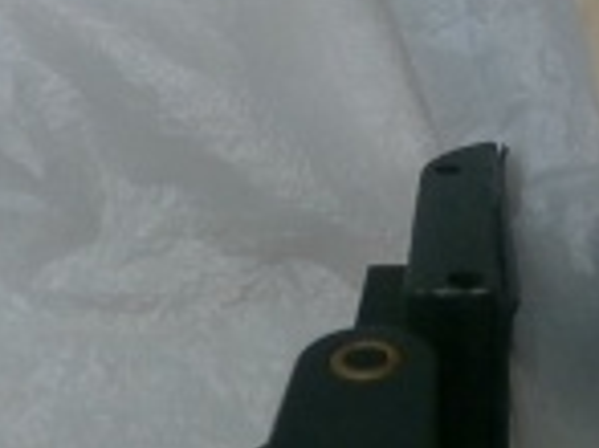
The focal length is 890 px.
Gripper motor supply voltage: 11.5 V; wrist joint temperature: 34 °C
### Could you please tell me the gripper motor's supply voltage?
The gripper motor's supply voltage is 11.5 V.

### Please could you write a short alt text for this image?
A dark gripper with a brass-coloured ring reaches over a pale, crinkled surface.

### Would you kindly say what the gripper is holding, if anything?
Nothing that can be seen.

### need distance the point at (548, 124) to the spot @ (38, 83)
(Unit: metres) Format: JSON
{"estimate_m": 0.060}

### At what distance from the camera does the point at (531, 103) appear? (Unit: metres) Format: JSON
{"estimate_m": 0.099}

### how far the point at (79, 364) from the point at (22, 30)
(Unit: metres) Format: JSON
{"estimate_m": 0.043}

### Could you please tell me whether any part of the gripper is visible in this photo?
Yes, it is.

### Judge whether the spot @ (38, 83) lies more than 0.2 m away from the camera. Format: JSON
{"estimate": false}

